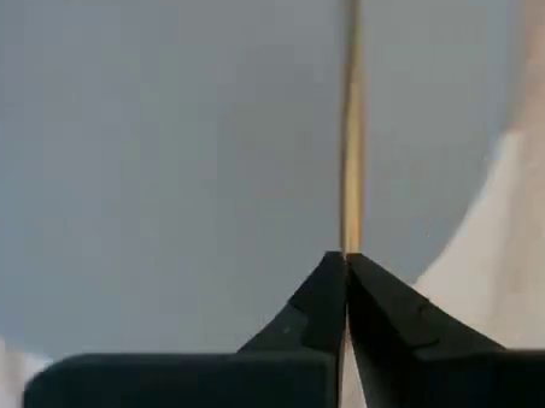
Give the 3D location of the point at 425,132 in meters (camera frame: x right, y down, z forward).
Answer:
(0.085, -0.039, 0.210)

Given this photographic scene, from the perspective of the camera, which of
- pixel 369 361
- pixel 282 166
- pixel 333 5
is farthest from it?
pixel 282 166

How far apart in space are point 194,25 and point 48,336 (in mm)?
206

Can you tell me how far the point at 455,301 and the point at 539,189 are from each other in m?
0.084

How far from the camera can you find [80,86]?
0.217 meters

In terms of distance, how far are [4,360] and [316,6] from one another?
0.283m

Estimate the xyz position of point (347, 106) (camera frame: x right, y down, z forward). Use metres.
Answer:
(0.041, -0.052, 0.207)

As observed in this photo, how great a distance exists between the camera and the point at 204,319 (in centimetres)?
24.8

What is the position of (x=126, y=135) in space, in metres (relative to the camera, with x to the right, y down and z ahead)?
(-0.079, -0.037, 0.222)

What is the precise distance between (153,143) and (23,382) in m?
0.181

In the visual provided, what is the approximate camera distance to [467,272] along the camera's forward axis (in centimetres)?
23.1

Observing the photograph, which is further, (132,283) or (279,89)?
(132,283)

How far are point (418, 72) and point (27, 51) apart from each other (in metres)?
0.204

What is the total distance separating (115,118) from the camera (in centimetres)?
22.0

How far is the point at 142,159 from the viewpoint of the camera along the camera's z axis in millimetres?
225

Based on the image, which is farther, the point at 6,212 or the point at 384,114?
the point at 6,212

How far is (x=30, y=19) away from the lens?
0.211 meters

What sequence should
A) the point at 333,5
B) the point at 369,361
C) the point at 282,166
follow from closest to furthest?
the point at 369,361, the point at 333,5, the point at 282,166

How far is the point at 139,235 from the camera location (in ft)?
0.775

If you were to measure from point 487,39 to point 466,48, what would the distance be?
0.013 metres

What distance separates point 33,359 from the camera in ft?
0.860

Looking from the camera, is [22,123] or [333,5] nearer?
[333,5]

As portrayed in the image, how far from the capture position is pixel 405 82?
202 mm
